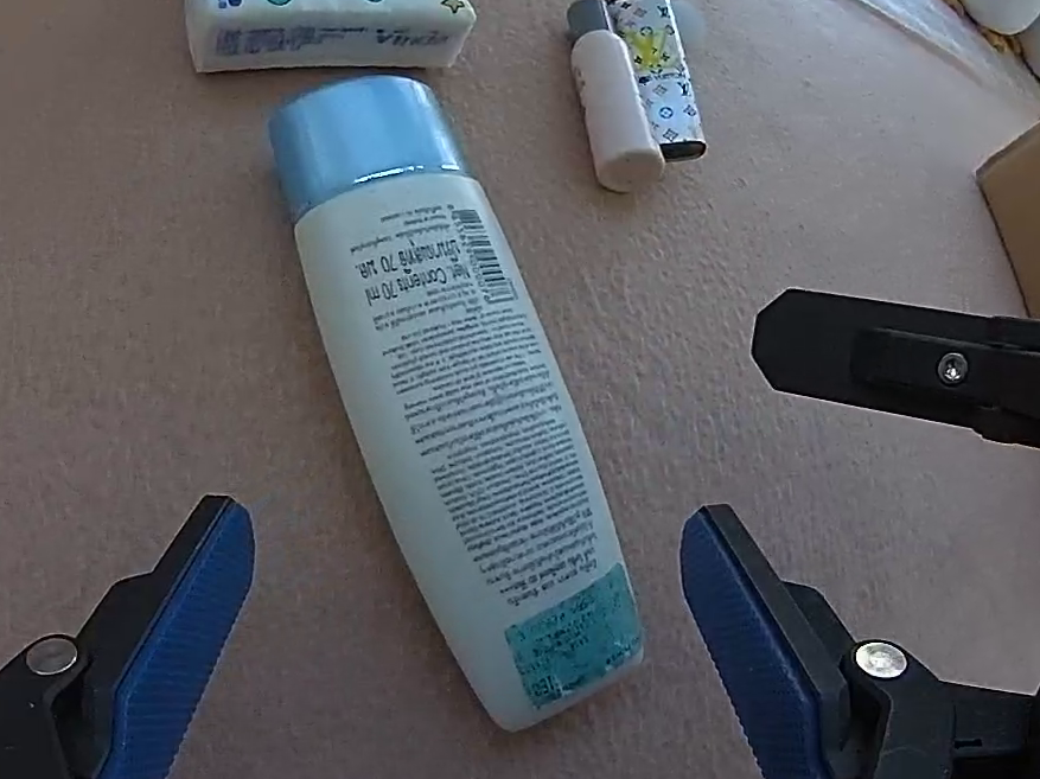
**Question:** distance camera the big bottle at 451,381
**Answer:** Around 140 millimetres.

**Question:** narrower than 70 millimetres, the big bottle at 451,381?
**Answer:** Yes.

